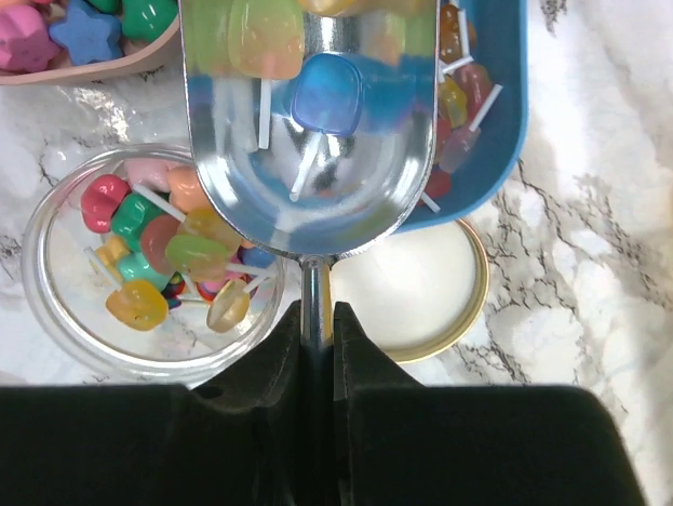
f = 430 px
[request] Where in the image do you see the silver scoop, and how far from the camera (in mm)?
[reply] [315, 158], 108mm
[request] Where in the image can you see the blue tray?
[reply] [487, 115]
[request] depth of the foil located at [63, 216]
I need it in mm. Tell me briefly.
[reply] I don't see any foil in this image.
